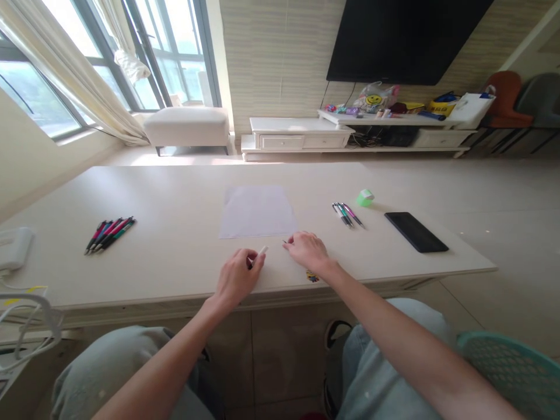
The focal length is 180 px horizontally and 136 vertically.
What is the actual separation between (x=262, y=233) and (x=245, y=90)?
1.86m

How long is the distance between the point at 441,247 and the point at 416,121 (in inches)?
74.45

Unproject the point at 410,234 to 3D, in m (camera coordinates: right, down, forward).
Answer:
(0.338, 0.083, 0.503)

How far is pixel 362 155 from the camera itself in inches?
80.22

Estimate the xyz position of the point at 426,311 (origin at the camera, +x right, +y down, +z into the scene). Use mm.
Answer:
(236, 218, 318)

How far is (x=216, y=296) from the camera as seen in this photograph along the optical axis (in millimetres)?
315

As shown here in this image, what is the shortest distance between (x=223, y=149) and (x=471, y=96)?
7.386 feet

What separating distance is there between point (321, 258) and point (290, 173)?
65.23 inches

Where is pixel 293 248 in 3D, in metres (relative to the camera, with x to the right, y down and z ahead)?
(0.027, 0.108, 0.401)

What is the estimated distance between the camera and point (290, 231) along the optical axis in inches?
20.02

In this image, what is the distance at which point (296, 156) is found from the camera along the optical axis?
1.85 m

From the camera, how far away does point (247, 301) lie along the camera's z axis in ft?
1.74

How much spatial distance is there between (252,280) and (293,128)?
171.8 cm

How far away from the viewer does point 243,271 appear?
34.1 cm

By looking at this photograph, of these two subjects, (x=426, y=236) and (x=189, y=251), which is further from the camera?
(x=189, y=251)

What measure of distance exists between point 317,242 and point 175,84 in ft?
15.07

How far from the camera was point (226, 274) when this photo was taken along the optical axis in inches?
13.18

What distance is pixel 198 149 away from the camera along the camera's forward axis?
1.78 meters

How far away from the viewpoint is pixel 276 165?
1789 mm
